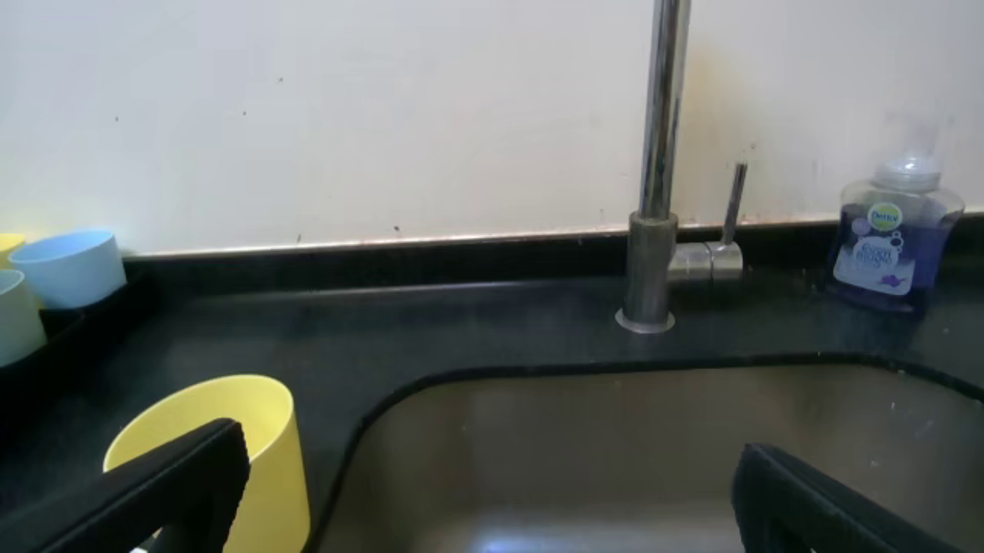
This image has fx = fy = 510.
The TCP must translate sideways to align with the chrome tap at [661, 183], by 4.8 inches right.
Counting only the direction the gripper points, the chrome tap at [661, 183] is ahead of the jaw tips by 11.6 inches.
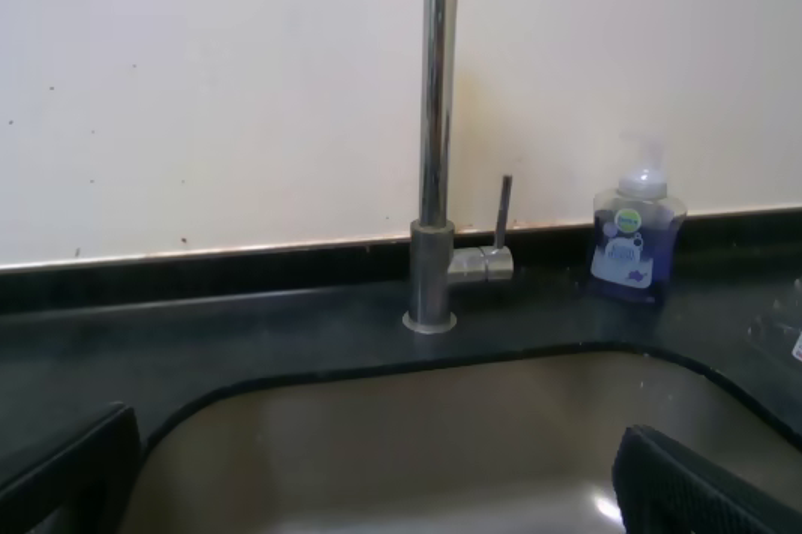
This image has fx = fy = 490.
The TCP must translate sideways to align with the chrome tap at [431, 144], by 1.4 inches right.
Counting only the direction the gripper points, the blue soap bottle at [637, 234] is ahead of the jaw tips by 13.7 inches.
